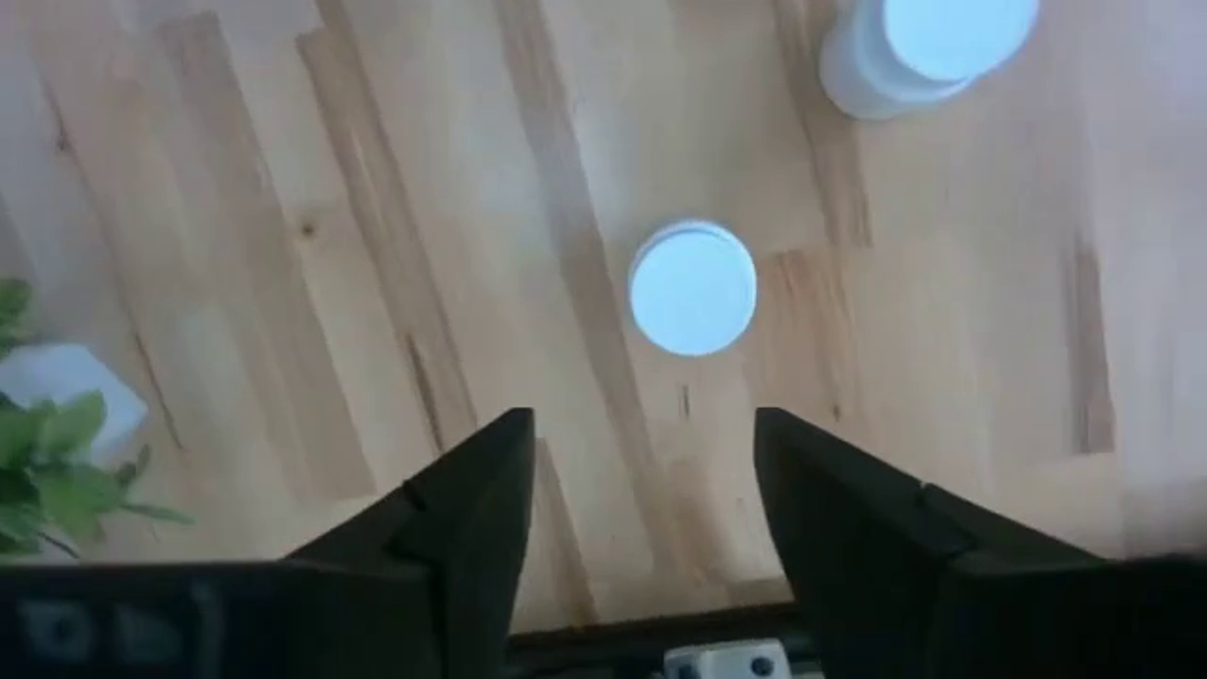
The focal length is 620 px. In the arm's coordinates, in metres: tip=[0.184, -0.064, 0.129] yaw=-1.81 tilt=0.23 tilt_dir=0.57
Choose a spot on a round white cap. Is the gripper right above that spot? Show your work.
Round white cap: at (693, 280)
Spot straight below the gripper: (675, 353)
Offset right in the image ~ 0.004 m
Offset up in the image ~ 0.022 m
Image right, in the arm's axes = (cos(yaw), sin(yaw)) = (cos(-1.81), sin(-1.81)) = (-0.237, -0.972)
Image up, in the arm's axes = (-sin(yaw), cos(yaw)) = (0.972, -0.237)
Move = offset right * image right + offset up * image up = 0.004 * (-0.237, -0.972) + 0.022 * (0.972, -0.237) = (0.020, -0.009) m
Goal = tip + move = (0.184, -0.064) + (0.020, -0.009) = (0.204, -0.073) m
Distance to move = sqrt(0.020**2 + (-0.009)**2) = 0.022 m
Lined up (within 0.02 m)? 0.022 >= 0.02, so no
